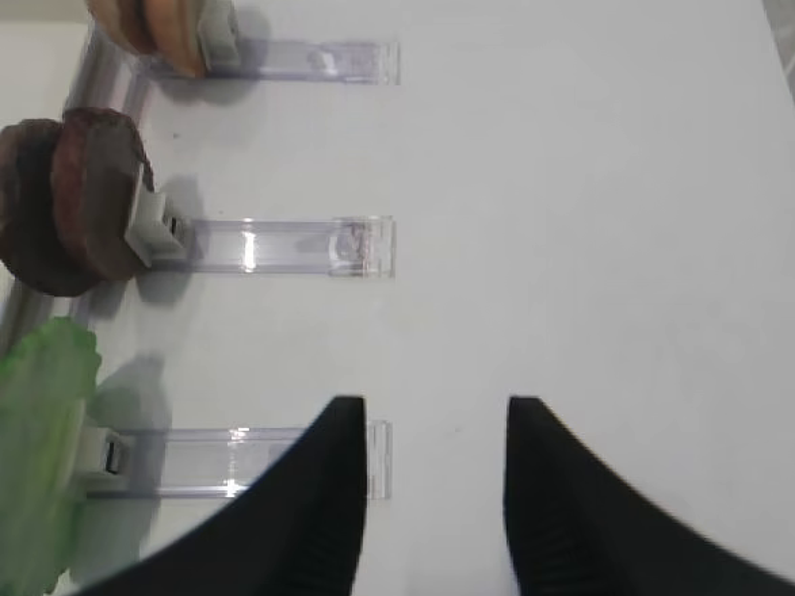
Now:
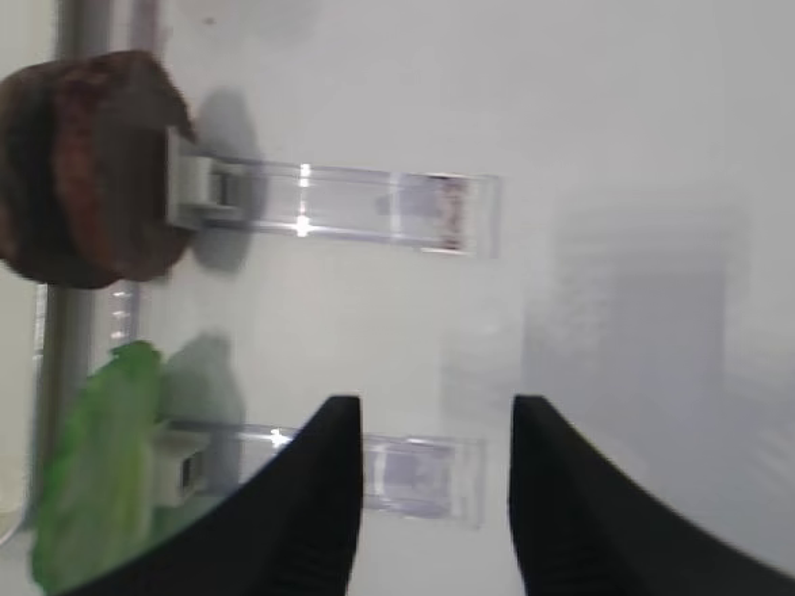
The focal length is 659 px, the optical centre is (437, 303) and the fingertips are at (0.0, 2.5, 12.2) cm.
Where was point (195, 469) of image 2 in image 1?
[119, 461]
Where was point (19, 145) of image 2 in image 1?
[25, 157]
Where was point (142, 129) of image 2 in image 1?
[120, 171]
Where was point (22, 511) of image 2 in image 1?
out of view
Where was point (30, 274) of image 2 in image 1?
[8, 256]
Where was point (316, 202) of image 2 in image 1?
[248, 247]
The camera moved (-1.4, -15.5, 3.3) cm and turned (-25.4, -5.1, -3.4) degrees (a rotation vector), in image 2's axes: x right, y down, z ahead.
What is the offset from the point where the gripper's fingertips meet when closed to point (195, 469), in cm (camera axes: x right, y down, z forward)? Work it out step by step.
In image 1: (119, 461)
Lens distortion: small
Without the rotation = (119, 461) rotated by (25.4, 5.1, 3.4) degrees = (189, 147)
Disparity in y = 147 - 469 = -322 px
Pixels from centre = 147 - 303 = -156 px
Depth = (focal length × move down - pixels from centre × move ahead) / disparity = (659 × (-15.5) - (-156) × 3.3) / (-322) = (-10214.5 - (-514.8)) / (-322) = -9699.7 / (-322) = 30.1 cm
Right of the camera ≈ -10.9 cm
Down from the camera ≈ 7.5 cm
From the fingertips = (right, down, depth) - fingertips = (-10.9, 7.5, 30.1) - (0.0, 2.5, 12.2) = (-10.9, 5.0, 17.9) cm
Between the fingers? no
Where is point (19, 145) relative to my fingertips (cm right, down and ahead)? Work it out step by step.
In image 1: (25, 157)
Lens distortion: small
Without the rotation = (25, 157) rotated by (25.4, 5.1, 3.4) degrees = (38, -219)
Disparity in y = -219 - 145 = -364 px
Pixels from centre = -219 - 303 = -522 px
Depth = (focal length × move down - pixels from centre × move ahead) / disparity = (659 × (-15.5) - (-522) × 3.3) / (-364) = (-10214.5 - (-1722.6)) / (-364) = -8491.9 / (-364) = 23.3 cm
Right of the camera ≈ -14.6 cm
Down from the camera ≈ -5.5 cm
From the fingertips = (right, down, depth) - fingertips = (-14.6, -5.5, 23.3) - (0.0, 2.5, 12.2) = (-14.6, -8.0, 11.1) cm
Between the fingers? no
